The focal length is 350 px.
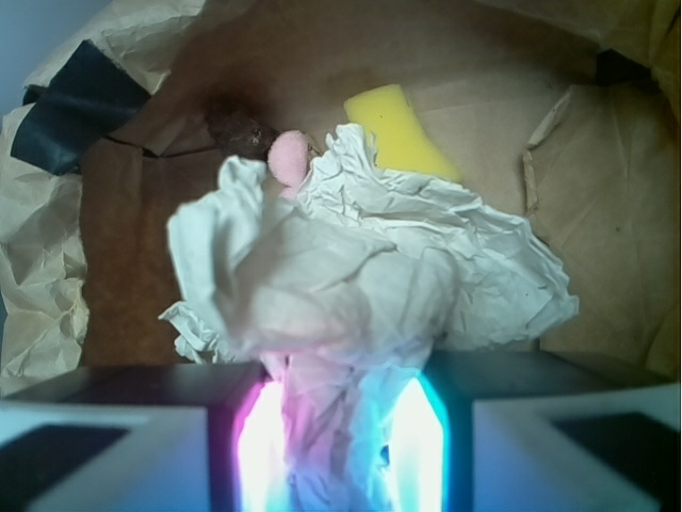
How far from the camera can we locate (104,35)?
0.090 m

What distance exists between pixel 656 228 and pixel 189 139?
0.239m

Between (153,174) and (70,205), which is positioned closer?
(70,205)

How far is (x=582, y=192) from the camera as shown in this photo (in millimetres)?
159

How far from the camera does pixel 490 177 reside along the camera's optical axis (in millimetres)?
167

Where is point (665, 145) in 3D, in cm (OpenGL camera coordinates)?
(16.4, 5.5, -14.9)

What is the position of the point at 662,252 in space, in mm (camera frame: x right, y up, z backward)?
(160, 4, -151)

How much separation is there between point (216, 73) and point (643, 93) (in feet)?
0.664

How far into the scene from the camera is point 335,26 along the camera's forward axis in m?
0.150

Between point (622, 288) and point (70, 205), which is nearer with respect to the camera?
point (70, 205)

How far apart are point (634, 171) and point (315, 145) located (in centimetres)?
15.5

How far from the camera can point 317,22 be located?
0.481 feet

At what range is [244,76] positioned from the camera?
163mm

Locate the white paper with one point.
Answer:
[351,267]

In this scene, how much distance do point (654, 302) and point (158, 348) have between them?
0.831 ft

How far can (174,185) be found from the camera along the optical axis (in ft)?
0.637

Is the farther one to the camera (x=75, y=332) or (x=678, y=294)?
(x=678, y=294)

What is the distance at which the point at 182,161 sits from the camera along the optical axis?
0.193 metres
